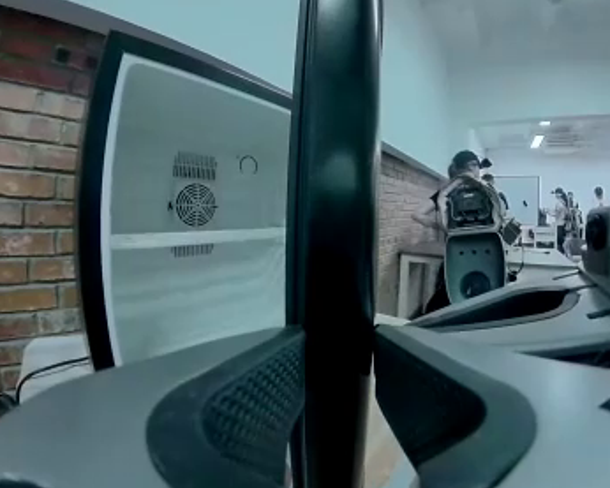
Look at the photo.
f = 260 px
Estimate depth: the point at [180, 113]. Give it in meters. 0.353
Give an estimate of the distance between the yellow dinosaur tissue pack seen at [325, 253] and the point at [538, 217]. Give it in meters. not in frame
Give a pixel on the fridge door, and its distance along the optical axis in meters. [344, 145], 0.096m
